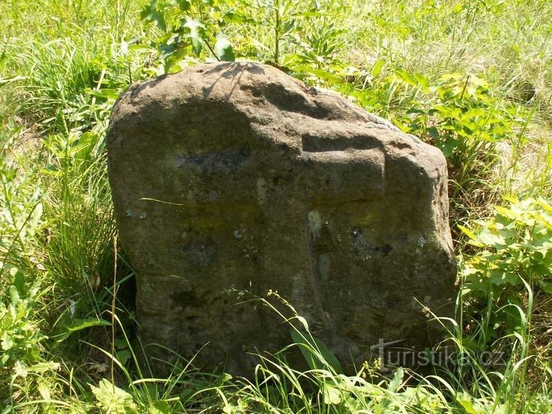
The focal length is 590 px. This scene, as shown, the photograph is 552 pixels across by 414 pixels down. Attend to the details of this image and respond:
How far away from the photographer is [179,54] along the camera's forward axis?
242cm

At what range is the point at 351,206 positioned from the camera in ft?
7.40

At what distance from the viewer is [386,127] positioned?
2.27 meters

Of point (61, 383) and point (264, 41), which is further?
point (264, 41)

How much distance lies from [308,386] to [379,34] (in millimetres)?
2600

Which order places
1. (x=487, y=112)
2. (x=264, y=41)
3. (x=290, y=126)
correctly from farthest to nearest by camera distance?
(x=264, y=41) > (x=487, y=112) > (x=290, y=126)

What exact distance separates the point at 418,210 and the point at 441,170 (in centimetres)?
18

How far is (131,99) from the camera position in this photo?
2.23 meters

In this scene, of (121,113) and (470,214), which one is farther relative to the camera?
(470,214)

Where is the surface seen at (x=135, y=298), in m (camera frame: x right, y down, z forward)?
(-0.61, 0.40, 2.58)

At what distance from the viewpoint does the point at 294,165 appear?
2.19 m

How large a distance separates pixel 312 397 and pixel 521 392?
0.76 metres

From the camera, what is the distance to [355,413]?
6.30 ft

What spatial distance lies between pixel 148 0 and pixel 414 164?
2.88 metres

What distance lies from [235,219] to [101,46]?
6.44ft

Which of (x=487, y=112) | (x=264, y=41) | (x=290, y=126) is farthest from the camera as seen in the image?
(x=264, y=41)

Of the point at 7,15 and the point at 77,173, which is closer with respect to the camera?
the point at 77,173

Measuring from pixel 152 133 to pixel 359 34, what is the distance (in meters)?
2.36

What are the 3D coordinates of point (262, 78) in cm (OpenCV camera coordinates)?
(-5, -48, 220)

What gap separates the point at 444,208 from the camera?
236cm

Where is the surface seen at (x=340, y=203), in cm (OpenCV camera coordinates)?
(25, -1, 225)

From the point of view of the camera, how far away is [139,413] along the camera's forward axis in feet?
6.90

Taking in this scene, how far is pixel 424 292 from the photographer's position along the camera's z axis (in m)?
2.30
